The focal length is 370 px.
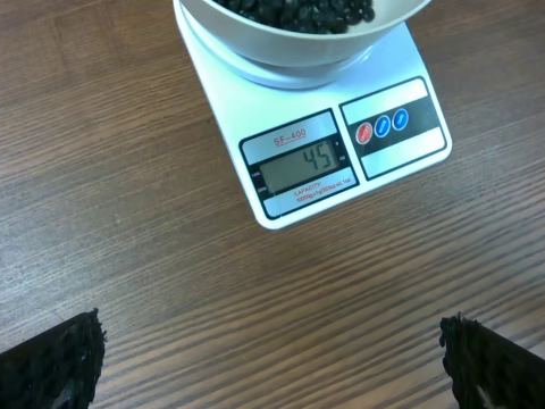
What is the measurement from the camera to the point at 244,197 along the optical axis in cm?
25.5

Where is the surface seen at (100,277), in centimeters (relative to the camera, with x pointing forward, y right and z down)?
(23.9, -11.1, 4.7)

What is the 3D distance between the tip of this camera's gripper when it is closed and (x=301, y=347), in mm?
166

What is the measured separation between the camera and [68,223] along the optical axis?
24.1 cm

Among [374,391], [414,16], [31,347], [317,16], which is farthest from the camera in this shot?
[414,16]

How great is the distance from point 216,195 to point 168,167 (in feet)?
0.123

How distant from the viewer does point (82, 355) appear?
87 mm

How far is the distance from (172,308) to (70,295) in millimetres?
64

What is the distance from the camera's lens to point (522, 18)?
299 mm

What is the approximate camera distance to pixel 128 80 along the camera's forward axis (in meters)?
0.256

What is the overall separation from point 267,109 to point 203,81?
0.045 metres

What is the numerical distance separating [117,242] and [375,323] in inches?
7.21

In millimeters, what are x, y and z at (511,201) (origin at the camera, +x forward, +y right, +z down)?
(278, 185, -2)

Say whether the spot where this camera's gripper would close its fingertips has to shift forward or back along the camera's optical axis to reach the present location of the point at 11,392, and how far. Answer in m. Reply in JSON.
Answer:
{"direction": "back", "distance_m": 0.029}

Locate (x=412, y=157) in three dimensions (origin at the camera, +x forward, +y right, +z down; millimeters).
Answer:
(255, 98, -33)

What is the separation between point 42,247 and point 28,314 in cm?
4.2

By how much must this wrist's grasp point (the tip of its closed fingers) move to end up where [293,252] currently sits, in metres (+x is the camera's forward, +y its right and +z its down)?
(0.160, 0.013, -0.001)

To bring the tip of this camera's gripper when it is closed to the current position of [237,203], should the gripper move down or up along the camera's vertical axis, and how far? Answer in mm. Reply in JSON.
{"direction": "up", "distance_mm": 34}

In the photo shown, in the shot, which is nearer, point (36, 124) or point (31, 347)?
point (31, 347)

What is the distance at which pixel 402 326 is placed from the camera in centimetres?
25.8

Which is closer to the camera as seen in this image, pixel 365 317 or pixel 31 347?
pixel 31 347

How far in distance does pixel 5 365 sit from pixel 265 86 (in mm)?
209

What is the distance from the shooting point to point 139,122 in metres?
0.253

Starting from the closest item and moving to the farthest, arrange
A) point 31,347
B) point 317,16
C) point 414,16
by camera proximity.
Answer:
point 31,347 → point 317,16 → point 414,16

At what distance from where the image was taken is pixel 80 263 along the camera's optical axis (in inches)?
9.40

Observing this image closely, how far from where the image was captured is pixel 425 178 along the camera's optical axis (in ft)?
0.893

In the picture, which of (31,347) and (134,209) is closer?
(31,347)
